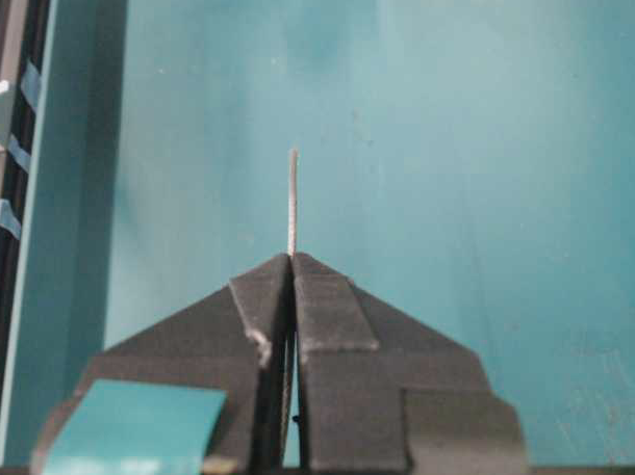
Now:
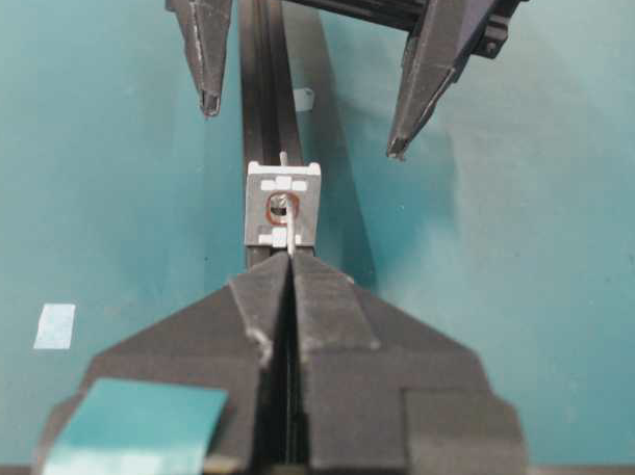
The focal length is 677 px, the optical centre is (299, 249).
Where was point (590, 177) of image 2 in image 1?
[353, 22]
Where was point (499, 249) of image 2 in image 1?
[233, 112]
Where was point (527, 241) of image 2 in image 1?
[262, 101]
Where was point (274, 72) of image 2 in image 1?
out of view
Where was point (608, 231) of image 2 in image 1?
[344, 85]
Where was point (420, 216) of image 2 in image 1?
[172, 80]
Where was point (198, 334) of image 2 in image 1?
on the gripper
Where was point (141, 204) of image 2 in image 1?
out of view
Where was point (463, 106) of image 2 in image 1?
out of view
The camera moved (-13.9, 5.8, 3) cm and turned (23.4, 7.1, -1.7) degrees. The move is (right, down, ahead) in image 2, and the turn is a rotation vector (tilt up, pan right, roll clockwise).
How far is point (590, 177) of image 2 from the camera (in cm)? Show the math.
In image 1: (353, 22)
Lens distortion: small
With the camera's turn undone = (353, 22) rotated by (-23.4, -7.1, 1.7) degrees = (270, 307)
Parallax in x = 270 - 590 = -320 px
Pixels from centre = 270 - 299 = -29 px
Depth = (focal length * move right - pixels from centre * move ahead) / parallax = (677 * (-13.9) - (-29) * 3) / (-320) = (-9410.3 - (-87)) / (-320) = -9323.3 / (-320) = 29.1 cm
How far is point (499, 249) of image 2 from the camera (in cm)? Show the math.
In image 1: (233, 112)
Lens distortion: small
With the camera's turn undone = (233, 112) rotated by (-23.4, -7.1, 1.7) degrees = (146, 390)
Parallax in x = 146 - 499 = -353 px
Pixels from centre = 146 - 299 = -153 px
Depth = (focal length * move right - pixels from centre * move ahead) / parallax = (677 * (-13.9) - (-153) * 3) / (-353) = (-9410.3 - (-459)) / (-353) = -8951.3 / (-353) = 25.4 cm
